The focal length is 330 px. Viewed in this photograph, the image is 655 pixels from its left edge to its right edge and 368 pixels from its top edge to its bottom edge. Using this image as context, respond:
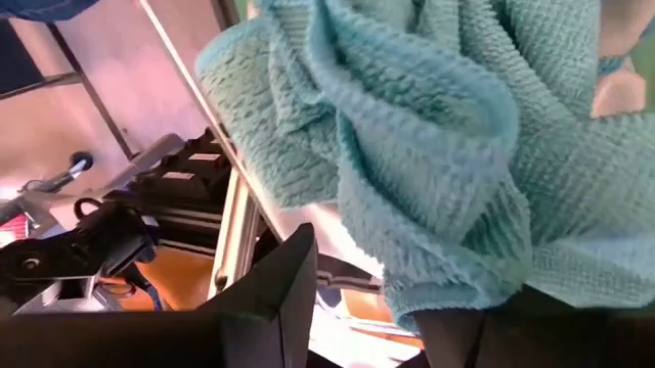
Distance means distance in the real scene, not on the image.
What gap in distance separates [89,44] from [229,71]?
1940 millimetres

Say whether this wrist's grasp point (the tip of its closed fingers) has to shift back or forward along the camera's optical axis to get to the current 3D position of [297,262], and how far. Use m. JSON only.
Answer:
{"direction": "back", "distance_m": 0.035}

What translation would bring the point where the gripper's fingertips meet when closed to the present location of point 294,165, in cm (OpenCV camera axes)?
(-2.1, -2.5, 0.1)

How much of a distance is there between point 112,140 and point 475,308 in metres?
2.32

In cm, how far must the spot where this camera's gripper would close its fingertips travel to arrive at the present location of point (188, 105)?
158.7

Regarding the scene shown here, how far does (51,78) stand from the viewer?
1712mm

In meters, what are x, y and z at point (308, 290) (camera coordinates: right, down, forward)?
(-0.004, 0.026, 0.081)

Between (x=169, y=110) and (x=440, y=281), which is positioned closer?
(x=440, y=281)

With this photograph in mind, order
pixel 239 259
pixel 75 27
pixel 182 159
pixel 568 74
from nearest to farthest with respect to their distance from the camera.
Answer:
pixel 568 74 < pixel 239 259 < pixel 182 159 < pixel 75 27

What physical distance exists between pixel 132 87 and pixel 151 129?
22.2cm

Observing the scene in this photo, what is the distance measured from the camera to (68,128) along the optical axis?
1.94 metres

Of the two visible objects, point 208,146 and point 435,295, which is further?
point 208,146

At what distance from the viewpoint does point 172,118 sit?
5.272 feet

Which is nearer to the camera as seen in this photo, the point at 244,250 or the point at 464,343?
the point at 464,343

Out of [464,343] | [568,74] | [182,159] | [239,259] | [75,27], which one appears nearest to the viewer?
[464,343]

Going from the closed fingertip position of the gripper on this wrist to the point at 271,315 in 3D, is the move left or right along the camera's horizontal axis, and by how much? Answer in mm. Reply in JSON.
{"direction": "left", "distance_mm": 19}

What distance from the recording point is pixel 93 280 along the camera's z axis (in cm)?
35.5

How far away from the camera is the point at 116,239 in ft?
1.24

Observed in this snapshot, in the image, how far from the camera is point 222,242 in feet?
0.73

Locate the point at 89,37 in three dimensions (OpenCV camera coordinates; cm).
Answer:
(-111.6, -69.3, 154.8)

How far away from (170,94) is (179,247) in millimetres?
1306

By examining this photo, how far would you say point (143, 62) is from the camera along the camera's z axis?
1486 millimetres

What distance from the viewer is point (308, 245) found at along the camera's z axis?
8.3cm

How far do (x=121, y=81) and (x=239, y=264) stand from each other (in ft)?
5.84

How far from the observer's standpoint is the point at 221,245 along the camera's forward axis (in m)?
0.22

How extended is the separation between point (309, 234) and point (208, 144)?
1.298 feet

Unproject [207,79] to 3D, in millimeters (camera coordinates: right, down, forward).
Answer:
(-39, -35, 110)
